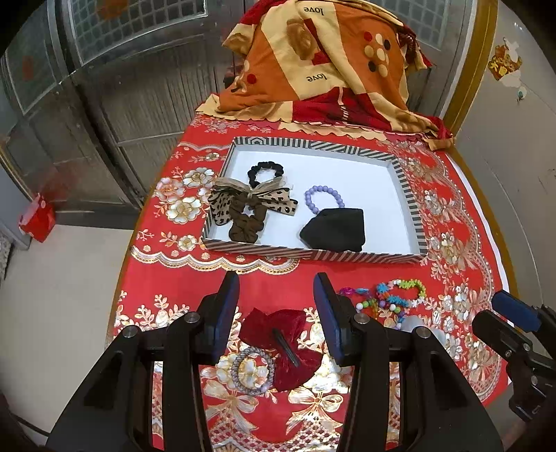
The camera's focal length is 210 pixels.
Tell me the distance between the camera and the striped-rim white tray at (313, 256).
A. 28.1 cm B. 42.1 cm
A
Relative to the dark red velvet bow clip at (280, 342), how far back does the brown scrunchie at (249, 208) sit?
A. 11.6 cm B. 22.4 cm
A
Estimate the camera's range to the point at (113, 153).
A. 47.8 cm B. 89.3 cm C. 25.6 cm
B
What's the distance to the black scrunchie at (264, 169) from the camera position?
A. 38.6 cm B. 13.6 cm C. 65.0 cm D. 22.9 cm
A
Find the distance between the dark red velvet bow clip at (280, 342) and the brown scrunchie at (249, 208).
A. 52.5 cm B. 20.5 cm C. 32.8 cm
B
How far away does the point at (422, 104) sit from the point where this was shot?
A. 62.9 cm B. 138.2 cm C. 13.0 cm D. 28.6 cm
A
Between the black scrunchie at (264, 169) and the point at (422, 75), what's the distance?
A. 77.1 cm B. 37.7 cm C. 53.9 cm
A
